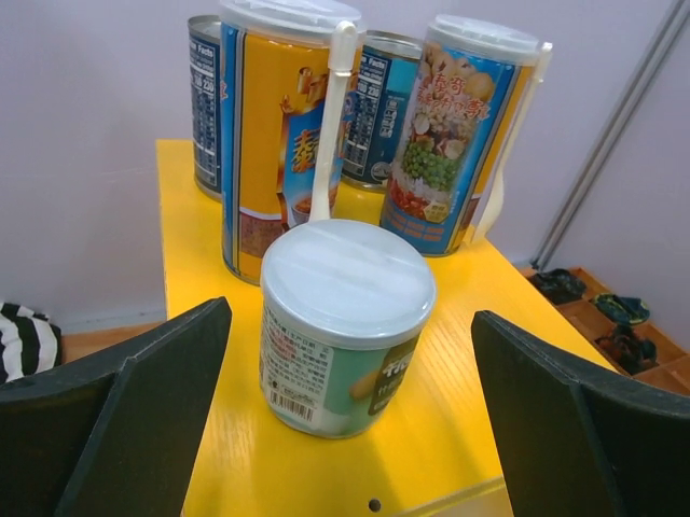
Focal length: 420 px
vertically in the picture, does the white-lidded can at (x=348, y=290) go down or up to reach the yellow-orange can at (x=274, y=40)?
up
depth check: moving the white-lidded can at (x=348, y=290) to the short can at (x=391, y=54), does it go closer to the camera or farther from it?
farther
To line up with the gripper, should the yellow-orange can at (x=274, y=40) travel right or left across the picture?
right
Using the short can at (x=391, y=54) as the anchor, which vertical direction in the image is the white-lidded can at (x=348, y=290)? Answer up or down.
down
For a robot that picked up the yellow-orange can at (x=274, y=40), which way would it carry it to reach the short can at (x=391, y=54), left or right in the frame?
right
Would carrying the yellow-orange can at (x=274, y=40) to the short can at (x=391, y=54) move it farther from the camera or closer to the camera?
farther
